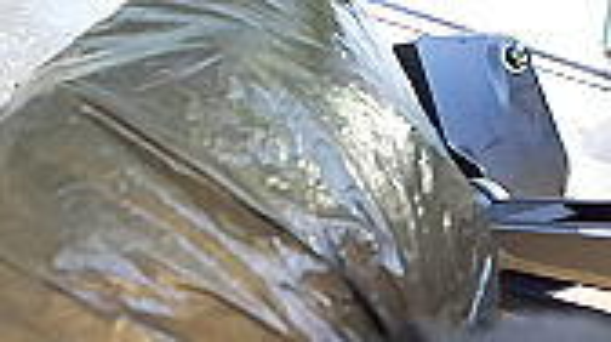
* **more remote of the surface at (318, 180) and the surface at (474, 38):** the surface at (474, 38)
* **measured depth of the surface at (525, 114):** 57.9 centimetres
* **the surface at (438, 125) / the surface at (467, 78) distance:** 10.8 centimetres
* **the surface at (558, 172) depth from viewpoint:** 58.2 centimetres
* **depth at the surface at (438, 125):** 52.7 centimetres
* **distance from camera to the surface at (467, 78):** 55.7 centimetres
